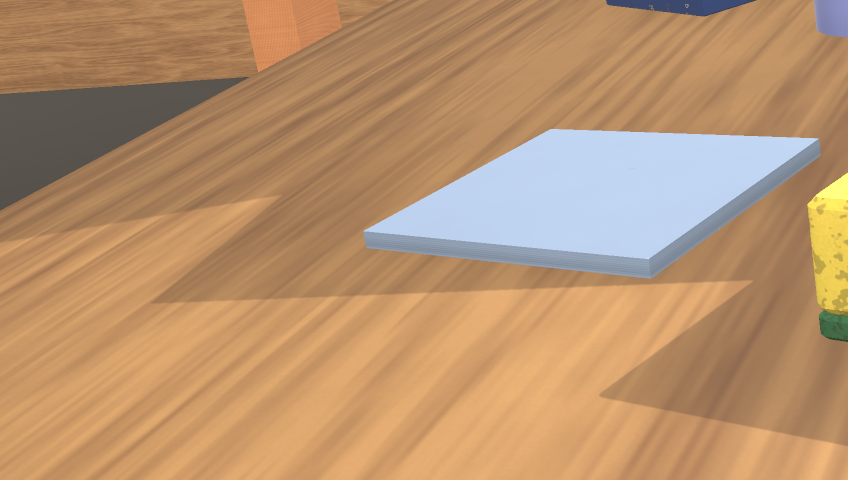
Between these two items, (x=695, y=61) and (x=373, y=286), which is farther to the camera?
(x=695, y=61)

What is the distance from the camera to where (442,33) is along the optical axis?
75.1cm

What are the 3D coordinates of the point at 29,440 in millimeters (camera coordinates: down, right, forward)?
(49, -96, 369)

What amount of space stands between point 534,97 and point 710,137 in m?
0.124

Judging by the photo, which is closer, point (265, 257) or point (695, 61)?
point (265, 257)

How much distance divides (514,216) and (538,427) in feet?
0.422

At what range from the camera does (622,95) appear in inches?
22.68

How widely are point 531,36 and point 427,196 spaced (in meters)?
0.246

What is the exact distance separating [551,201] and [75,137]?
164.02 inches

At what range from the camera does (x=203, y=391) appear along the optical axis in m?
0.378

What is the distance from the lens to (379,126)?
598mm

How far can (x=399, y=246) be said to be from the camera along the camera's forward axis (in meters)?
0.451

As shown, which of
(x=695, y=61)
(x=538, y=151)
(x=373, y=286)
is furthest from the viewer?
(x=695, y=61)

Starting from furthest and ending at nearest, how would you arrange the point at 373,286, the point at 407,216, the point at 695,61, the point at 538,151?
the point at 695,61 → the point at 538,151 → the point at 407,216 → the point at 373,286

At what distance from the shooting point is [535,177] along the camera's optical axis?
0.479 metres

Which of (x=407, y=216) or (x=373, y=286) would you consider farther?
(x=407, y=216)

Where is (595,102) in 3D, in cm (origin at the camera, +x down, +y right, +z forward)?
(-5.2, 6.5, 57.4)

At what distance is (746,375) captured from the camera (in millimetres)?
332

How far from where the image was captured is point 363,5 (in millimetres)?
4565

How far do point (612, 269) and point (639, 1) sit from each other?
34.2cm

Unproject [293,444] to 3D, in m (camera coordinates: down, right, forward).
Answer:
(0.046, -0.029, 0.340)

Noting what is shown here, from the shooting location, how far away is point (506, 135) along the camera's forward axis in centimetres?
55.2

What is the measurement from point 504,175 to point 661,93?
10.9 centimetres
